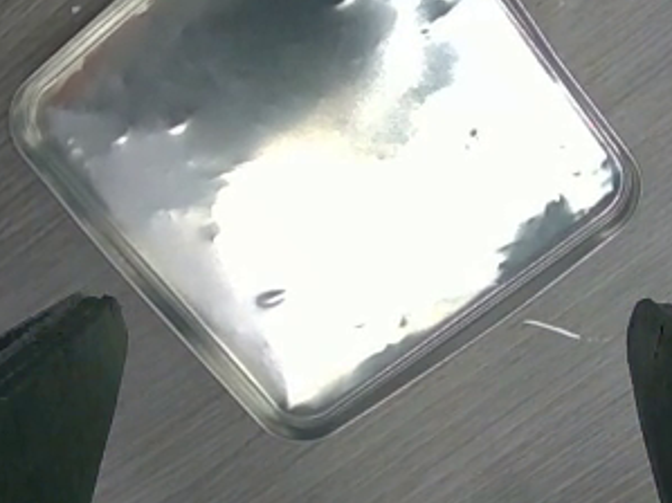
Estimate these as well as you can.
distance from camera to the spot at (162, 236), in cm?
The z-distance from the camera to the spot at (162, 236) is 36.1cm.
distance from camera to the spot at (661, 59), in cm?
The z-distance from the camera to the spot at (661, 59) is 32.5cm.
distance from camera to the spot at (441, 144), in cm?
The z-distance from the camera to the spot at (441, 144) is 34.0cm.
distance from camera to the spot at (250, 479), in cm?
The z-distance from the camera to the spot at (250, 479) is 39.2cm.
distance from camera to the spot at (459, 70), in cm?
The z-distance from the camera to the spot at (459, 70) is 33.1cm.
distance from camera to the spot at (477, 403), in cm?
The z-distance from the camera to the spot at (477, 403) is 37.4cm.
